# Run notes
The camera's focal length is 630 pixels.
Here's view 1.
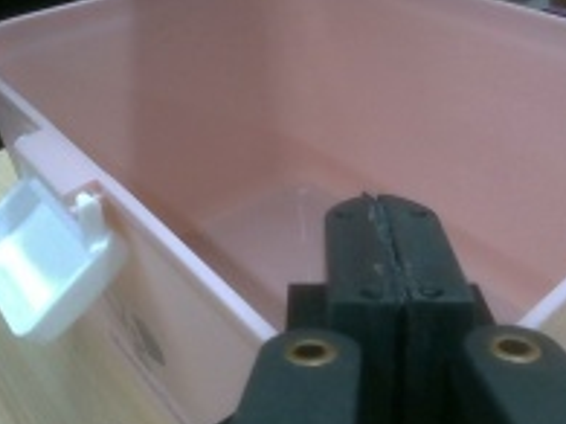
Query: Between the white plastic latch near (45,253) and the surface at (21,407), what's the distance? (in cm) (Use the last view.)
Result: approximately 12.7 cm
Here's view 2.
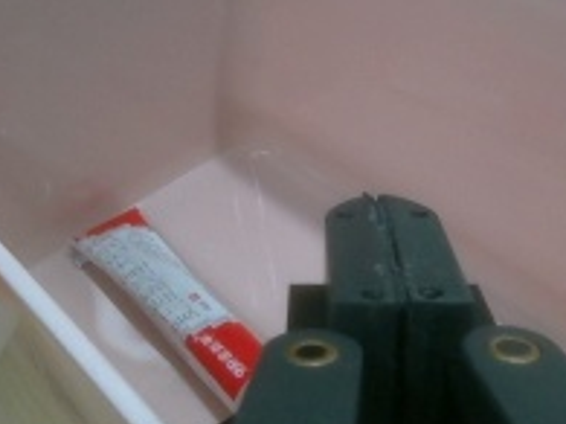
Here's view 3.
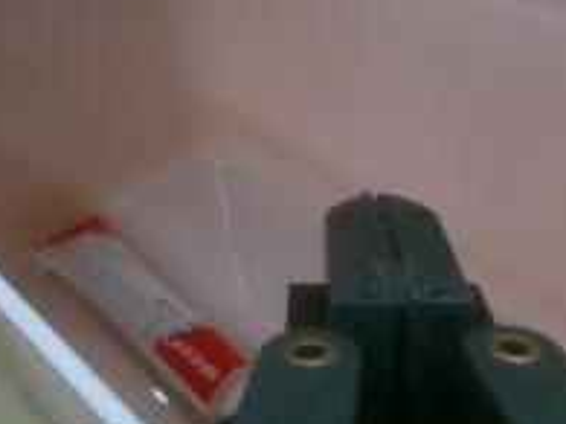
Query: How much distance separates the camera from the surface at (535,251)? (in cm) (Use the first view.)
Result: approximately 25.9 cm
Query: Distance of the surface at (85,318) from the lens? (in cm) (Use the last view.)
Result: approximately 24.3 cm
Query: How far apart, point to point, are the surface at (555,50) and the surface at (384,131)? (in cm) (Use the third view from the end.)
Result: approximately 10.0 cm
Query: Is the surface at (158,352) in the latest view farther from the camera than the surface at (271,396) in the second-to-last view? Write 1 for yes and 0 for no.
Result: 1
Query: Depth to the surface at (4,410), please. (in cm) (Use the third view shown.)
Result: approximately 21.7 cm
